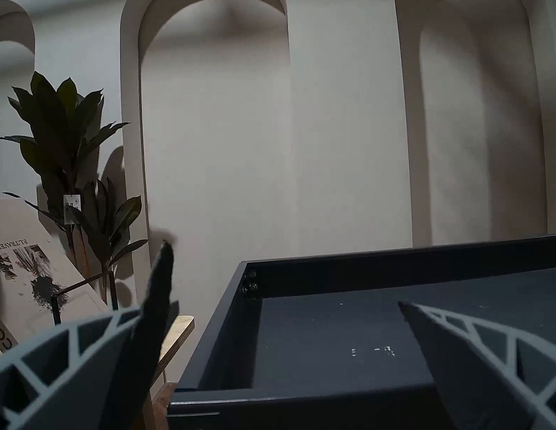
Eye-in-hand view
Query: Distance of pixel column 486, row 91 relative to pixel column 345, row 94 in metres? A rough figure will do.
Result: Roughly 0.8 m in a straight line.
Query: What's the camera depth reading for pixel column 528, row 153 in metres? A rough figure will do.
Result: It's about 1.6 m away.
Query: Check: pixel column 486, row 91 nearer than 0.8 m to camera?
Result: Nope.
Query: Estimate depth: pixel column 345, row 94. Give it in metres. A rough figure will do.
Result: Maybe 1.5 m.
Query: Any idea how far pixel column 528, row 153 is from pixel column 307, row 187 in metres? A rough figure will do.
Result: Somewhere around 1.2 m.
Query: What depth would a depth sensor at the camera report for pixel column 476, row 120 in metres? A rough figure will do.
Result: Estimated at 1.6 m.
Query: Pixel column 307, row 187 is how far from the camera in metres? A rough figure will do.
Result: Roughly 1.5 m.
